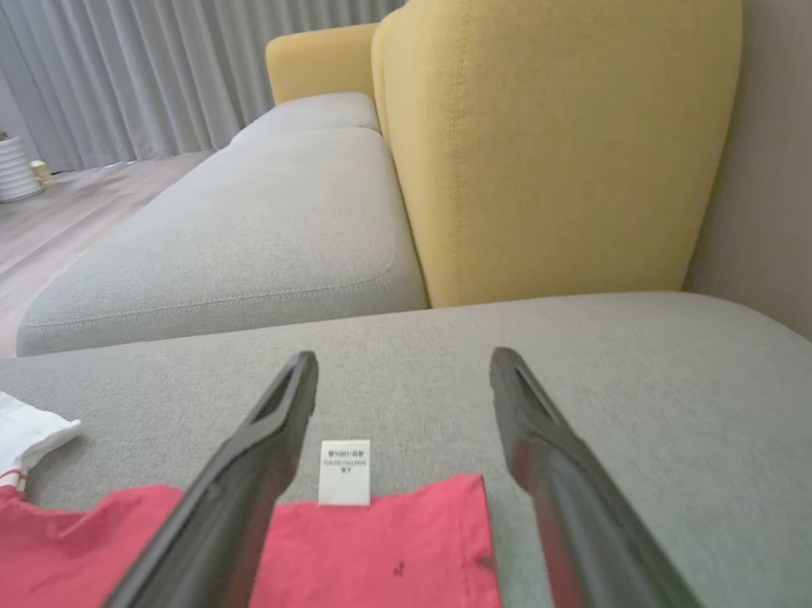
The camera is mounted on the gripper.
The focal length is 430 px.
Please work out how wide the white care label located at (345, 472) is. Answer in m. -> 0.03 m wide.
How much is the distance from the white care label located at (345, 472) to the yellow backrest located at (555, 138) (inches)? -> About 14 in.
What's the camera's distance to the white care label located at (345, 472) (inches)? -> Roughly 9 in.
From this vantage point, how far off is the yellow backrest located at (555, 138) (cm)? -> That's 41 cm.
